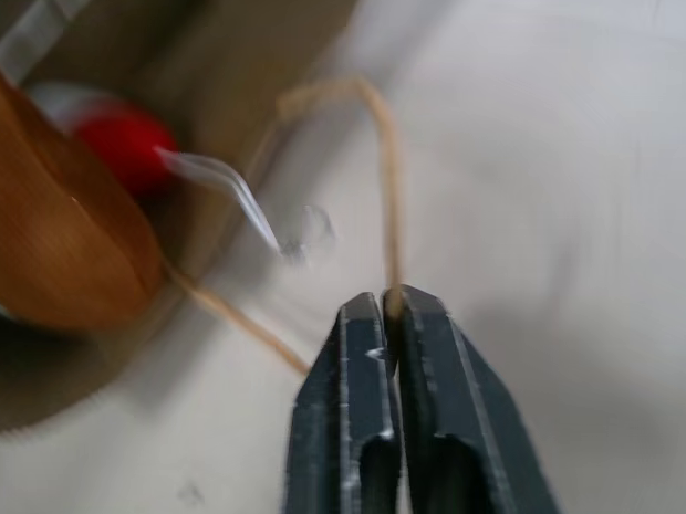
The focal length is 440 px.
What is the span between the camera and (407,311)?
82mm

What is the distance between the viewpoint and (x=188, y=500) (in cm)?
14.8

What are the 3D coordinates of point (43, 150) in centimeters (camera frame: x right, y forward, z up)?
(-7.7, 11.1, 2.7)

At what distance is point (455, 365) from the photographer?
0.225 ft

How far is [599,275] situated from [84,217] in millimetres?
149

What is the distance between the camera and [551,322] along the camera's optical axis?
129 mm

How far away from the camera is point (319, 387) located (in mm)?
67

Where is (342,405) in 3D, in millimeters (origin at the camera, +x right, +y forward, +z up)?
(0, 63, -22)

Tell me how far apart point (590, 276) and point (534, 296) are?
0.017 metres

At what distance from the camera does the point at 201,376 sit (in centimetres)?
16.3

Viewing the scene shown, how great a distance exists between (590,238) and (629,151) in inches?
1.34

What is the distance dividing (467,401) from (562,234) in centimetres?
9.5

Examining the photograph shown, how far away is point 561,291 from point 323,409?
97 mm

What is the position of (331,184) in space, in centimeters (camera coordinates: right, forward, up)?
(-0.4, 16.1, 2.7)

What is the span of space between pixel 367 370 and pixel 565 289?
0.090 metres

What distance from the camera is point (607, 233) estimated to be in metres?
0.133

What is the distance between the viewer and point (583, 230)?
0.136 m

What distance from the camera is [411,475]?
2.68 inches
